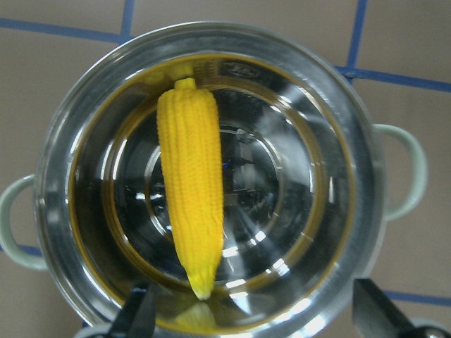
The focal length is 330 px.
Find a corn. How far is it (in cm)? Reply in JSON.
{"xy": [187, 108], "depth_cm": 25.1}
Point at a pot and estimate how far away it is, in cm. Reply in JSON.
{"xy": [307, 213], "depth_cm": 29.0}
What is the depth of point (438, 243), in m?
0.36
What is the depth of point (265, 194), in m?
0.32
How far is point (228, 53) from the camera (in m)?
0.23
